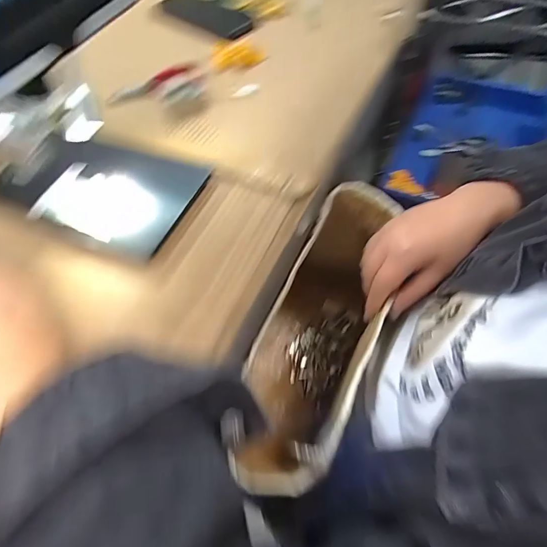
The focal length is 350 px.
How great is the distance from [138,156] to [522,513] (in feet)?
1.281

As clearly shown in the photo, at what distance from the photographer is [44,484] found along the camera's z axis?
0.479ft

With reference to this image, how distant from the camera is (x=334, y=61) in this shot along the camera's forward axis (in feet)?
1.624

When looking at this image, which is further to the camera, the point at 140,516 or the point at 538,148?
the point at 538,148

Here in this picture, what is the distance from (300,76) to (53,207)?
13.72 inches

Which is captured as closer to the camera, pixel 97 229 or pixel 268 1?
pixel 97 229

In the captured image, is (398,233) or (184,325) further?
(398,233)

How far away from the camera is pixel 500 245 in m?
0.279

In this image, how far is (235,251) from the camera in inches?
12.32

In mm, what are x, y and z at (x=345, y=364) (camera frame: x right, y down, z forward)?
(100, 126, 491)

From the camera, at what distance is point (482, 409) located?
160 millimetres

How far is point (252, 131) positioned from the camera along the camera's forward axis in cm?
49.8

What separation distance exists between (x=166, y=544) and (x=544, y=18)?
0.606 metres

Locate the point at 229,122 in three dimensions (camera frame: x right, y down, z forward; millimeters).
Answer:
(-56, -195, 463)

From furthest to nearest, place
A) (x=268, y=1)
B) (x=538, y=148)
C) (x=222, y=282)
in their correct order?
(x=268, y=1)
(x=538, y=148)
(x=222, y=282)

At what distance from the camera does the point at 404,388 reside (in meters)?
0.280

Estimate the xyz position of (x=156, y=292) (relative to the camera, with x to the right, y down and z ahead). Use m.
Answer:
(-0.095, 0.015, 0.286)

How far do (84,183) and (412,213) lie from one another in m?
0.316

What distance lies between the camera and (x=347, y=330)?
50.4cm

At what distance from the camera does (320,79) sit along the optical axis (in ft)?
1.612

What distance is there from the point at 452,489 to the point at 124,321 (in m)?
0.228

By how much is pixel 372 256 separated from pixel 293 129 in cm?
27.7

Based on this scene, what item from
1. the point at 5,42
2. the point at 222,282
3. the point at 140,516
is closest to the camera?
the point at 140,516
